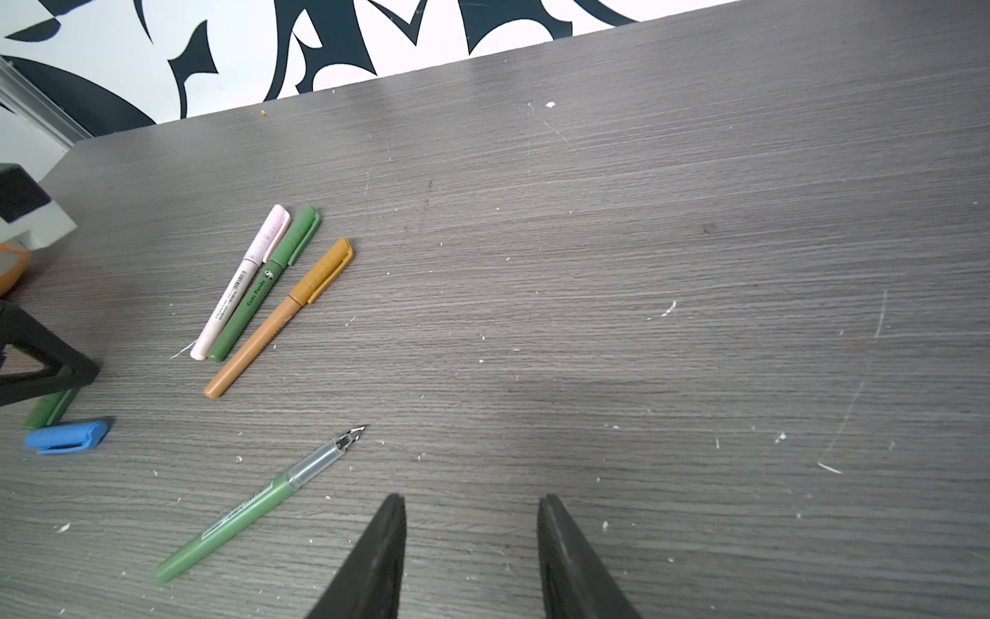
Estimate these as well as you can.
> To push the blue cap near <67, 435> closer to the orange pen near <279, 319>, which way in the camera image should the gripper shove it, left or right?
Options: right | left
right
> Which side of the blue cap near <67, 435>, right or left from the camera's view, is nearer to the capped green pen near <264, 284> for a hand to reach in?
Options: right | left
right
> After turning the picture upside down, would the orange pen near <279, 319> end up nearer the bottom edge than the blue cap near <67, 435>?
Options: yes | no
yes
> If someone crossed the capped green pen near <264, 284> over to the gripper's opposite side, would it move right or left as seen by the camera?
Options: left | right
right
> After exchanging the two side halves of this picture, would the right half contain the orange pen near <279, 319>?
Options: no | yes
yes
